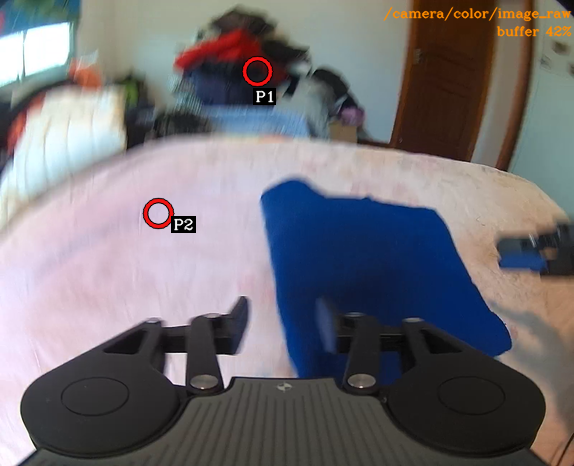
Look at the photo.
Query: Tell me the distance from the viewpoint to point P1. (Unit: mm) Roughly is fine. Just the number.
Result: 1343
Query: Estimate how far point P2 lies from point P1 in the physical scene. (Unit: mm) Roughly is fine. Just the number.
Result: 1384
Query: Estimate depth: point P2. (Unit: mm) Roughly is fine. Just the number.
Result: 330
